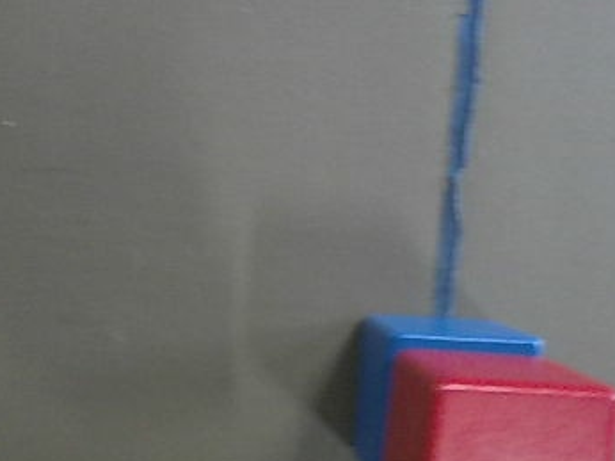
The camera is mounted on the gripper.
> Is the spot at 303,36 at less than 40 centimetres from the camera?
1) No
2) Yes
2
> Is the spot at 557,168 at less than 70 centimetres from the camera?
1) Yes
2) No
1
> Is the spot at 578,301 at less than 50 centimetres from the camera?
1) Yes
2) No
1
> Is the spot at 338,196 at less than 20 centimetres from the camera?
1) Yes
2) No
2
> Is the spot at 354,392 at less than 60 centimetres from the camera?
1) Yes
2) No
1
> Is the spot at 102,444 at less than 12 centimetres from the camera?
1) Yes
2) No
2
